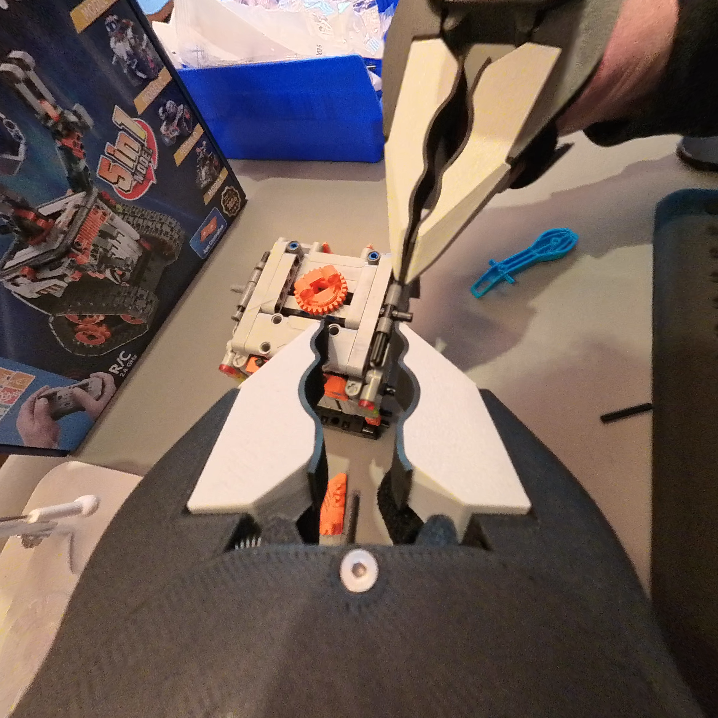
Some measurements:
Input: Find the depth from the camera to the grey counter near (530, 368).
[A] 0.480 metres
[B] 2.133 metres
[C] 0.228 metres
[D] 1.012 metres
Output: C
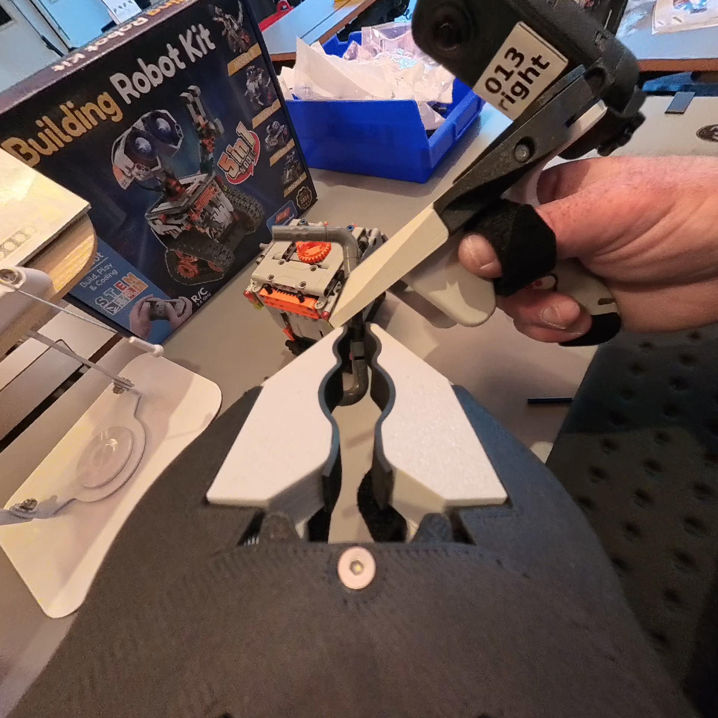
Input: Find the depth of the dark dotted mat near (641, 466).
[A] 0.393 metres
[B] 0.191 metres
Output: B
